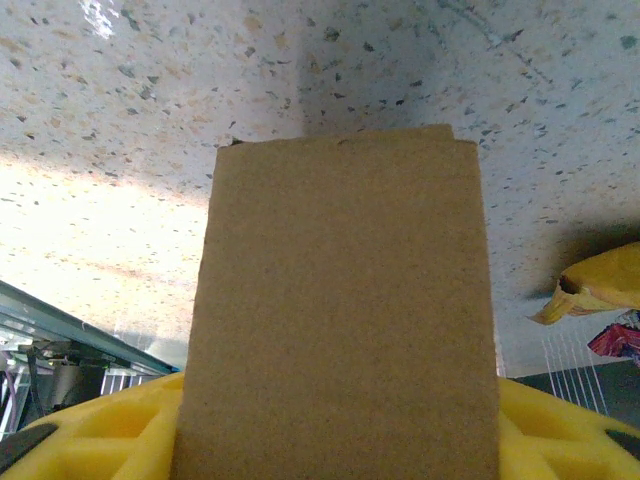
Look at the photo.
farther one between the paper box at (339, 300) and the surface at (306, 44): The surface at (306, 44).
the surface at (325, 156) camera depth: 2.9 inches.
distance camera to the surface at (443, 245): 2.7 inches.
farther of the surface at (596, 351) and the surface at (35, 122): The surface at (596, 351).
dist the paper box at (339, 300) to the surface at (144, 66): 3.0 inches.
